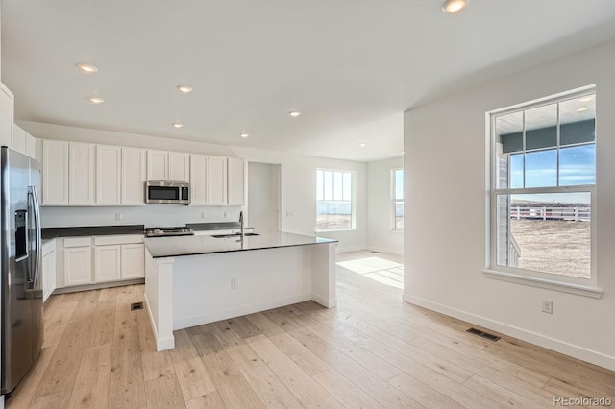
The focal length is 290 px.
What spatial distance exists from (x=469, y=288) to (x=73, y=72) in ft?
14.8

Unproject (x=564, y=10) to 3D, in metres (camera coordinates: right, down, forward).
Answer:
(1.66, -1.25, 1.88)

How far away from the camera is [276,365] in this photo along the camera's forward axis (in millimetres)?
2369

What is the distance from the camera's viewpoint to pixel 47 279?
3803mm

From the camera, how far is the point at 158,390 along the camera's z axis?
2051 mm

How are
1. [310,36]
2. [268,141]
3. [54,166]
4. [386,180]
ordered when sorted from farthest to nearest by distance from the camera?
[386,180] → [268,141] → [54,166] → [310,36]

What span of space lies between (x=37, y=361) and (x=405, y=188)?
4.12 metres

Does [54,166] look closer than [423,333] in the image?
No

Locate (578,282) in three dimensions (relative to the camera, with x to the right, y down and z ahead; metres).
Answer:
(2.31, 0.67, 2.48)

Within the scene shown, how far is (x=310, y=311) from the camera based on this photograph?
3547 millimetres

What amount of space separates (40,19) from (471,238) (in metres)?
4.09

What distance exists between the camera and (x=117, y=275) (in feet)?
14.8

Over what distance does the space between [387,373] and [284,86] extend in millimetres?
2818

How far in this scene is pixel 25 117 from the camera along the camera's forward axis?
4.12 metres

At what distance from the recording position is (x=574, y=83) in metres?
2.46

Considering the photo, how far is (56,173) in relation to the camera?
4230mm

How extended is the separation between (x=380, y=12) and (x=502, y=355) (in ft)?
9.39

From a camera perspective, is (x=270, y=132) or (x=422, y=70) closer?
(x=422, y=70)

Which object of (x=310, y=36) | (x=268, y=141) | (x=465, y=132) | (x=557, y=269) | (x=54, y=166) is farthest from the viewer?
(x=268, y=141)

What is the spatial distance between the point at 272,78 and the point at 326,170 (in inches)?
193

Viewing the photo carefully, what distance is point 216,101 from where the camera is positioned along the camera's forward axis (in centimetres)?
349

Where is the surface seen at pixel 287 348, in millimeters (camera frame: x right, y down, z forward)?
(-178, 1305, 2633)

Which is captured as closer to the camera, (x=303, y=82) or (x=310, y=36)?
(x=310, y=36)
